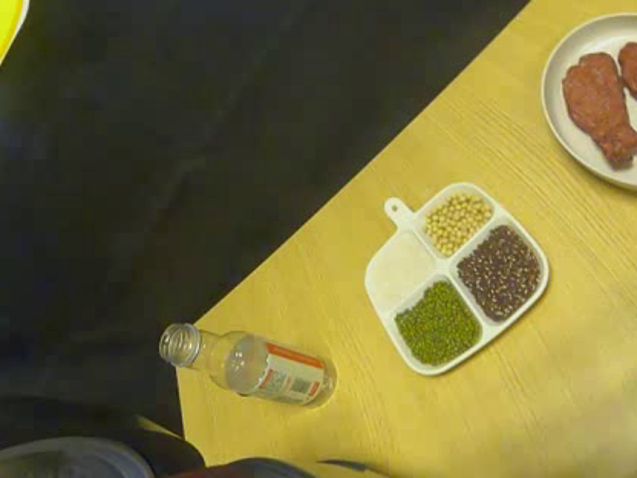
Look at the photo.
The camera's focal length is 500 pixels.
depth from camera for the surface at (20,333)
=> 65.8 centimeters
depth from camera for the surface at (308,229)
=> 68.7 centimeters
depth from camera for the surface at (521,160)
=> 48.3 centimeters
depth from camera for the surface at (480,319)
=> 42.8 centimeters
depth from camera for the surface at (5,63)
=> 42.6 centimeters
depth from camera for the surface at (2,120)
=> 46.2 centimeters
